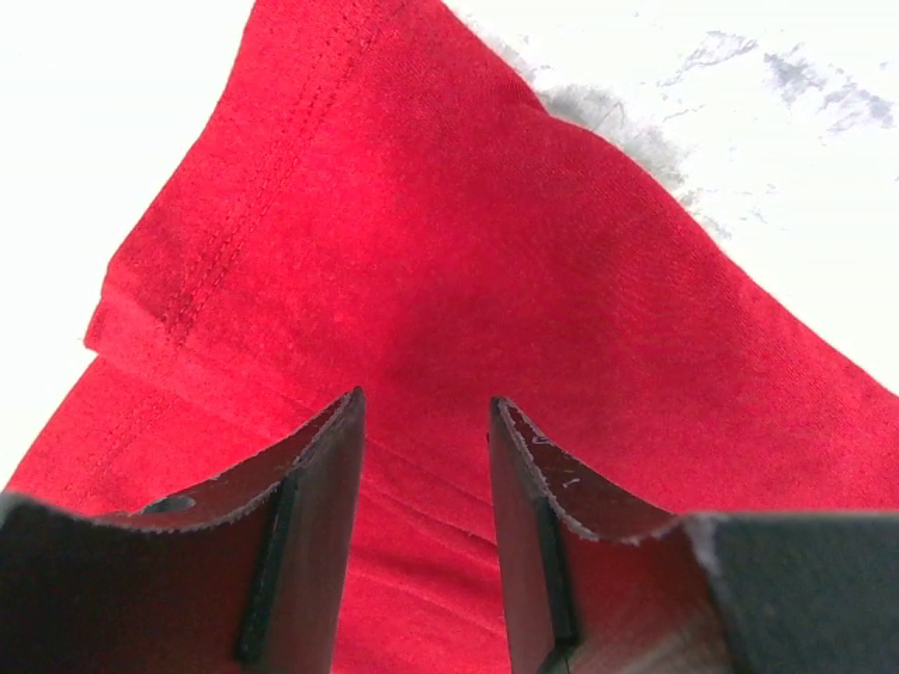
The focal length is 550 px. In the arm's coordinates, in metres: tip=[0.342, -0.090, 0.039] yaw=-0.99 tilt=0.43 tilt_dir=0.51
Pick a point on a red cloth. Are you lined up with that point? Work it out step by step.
Red cloth: at (379, 221)
Where the gripper would land: (427, 361)
Error right in the image ≈ -0.013 m
Error up in the image ≈ 0.044 m
Image right, in the arm's axes = (cos(yaw), sin(yaw)) = (cos(-0.99), sin(-0.99)) = (0.549, -0.836)
Image up, in the arm's axes = (-sin(yaw), cos(yaw)) = (0.836, 0.549)
Move = error right × image right + error up × image up = -0.013 × (0.549, -0.836) + 0.044 × (0.836, 0.549) = (0.030, 0.035) m
Target = tip + move = (0.342, -0.090) + (0.030, 0.035) = (0.372, -0.055) m
Length of the move = √(0.030² + 0.035²) = 0.046 m
Lined up (within 0.02 m)? 0.046 ≥ 0.02, so no
